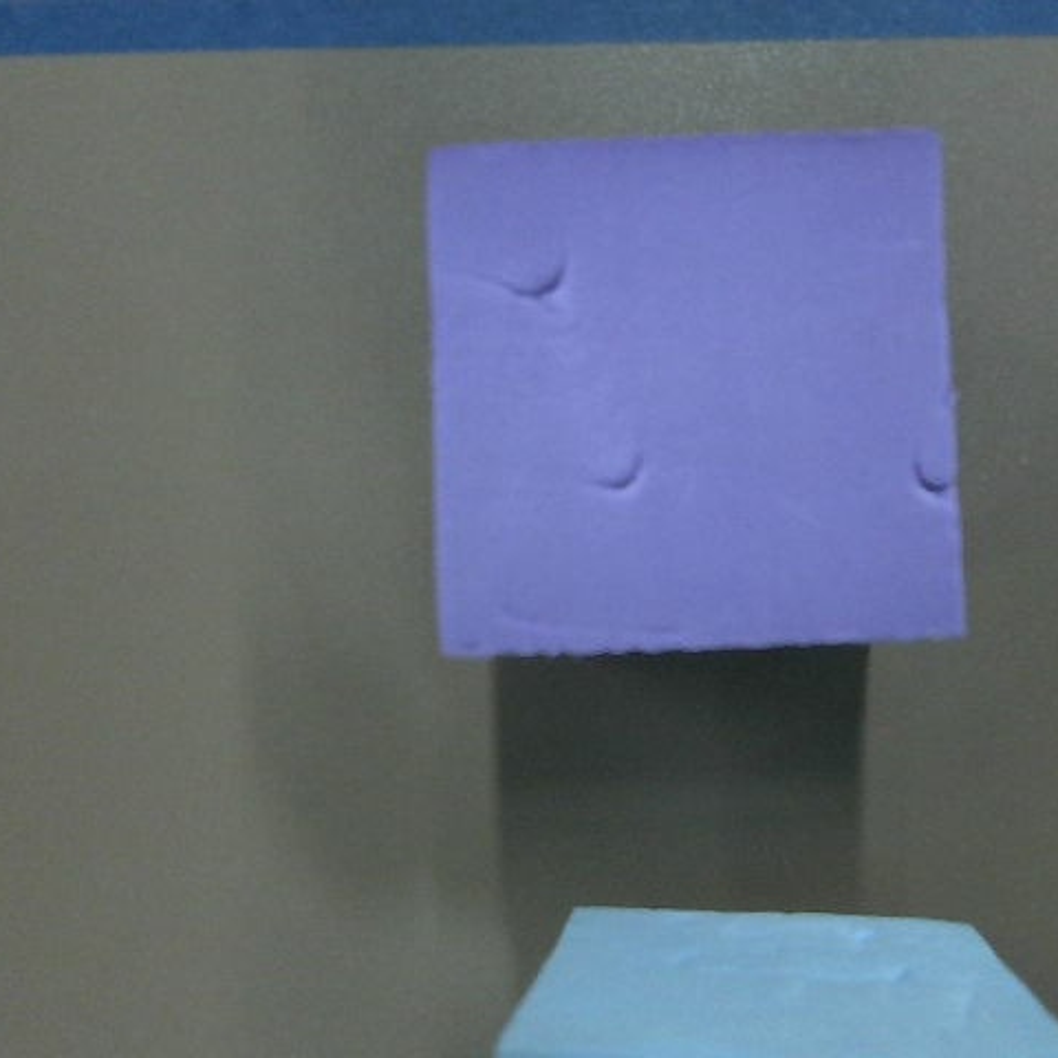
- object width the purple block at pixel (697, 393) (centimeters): 6.0
